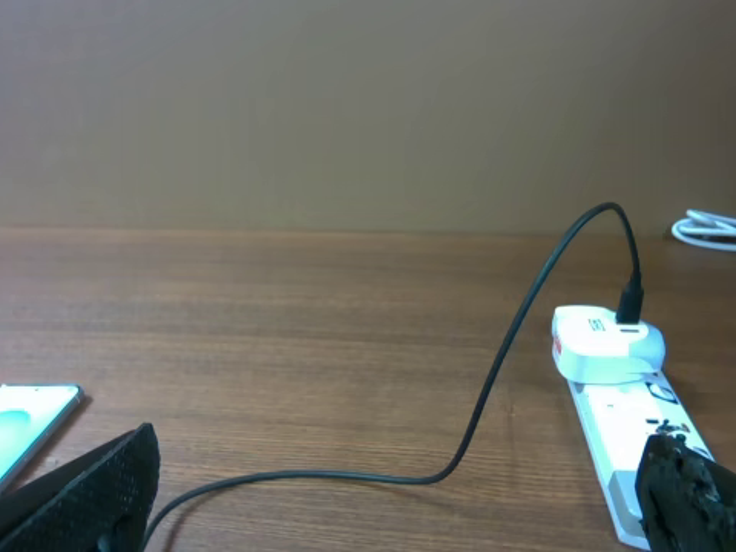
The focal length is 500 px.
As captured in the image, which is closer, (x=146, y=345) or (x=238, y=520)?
(x=238, y=520)

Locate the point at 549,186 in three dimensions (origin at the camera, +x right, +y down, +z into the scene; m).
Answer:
(0.220, -0.108, 0.586)

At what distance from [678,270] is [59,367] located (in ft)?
1.956

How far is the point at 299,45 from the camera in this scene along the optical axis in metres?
0.541

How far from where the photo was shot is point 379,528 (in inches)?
10.65

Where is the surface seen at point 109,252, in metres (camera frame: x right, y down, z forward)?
(-0.303, -0.028, 0.606)

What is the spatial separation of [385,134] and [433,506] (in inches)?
16.55

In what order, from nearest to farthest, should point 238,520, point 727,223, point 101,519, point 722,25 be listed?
point 101,519
point 238,520
point 722,25
point 727,223

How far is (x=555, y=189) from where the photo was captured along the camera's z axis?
588 mm

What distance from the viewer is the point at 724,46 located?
0.493 meters

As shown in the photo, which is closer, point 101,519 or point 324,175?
point 101,519

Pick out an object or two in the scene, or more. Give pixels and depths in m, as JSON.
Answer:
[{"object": "white adaptor", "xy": [607, 339], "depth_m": 0.319}]

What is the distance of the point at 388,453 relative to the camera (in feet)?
1.038

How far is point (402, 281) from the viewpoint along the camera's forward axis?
51.7 centimetres

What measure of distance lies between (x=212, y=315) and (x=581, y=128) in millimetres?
446

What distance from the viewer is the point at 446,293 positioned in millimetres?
491

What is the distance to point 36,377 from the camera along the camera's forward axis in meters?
0.402

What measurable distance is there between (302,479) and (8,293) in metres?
0.409
